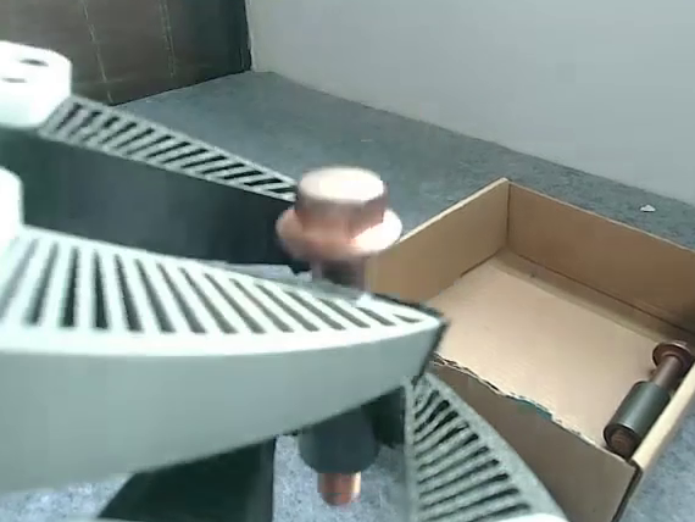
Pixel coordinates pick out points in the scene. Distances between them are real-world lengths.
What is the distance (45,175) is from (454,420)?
8.2cm

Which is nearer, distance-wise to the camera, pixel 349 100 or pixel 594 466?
pixel 594 466

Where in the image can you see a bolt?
(337, 217)

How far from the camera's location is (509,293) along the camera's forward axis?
1.104ft

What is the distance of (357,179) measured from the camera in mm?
97

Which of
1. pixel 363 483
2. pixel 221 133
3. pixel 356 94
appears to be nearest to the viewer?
pixel 363 483

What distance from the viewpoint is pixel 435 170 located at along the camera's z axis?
49.0cm

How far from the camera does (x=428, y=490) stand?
0.084 m

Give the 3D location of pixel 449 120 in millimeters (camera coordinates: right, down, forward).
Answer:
(105, -145, 560)

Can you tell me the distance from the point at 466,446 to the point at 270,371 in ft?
0.136

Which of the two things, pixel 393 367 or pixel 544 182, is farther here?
pixel 544 182

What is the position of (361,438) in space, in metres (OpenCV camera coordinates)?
(0.003, 0.036, 0.112)

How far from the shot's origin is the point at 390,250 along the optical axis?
0.290 metres

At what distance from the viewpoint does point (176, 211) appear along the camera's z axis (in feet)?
0.353

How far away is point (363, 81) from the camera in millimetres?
623

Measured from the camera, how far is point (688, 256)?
0.290 m

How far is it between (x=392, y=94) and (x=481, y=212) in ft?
0.994

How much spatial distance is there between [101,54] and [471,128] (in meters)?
0.421

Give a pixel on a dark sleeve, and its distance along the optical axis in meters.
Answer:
[337, 436], 0.110 meters
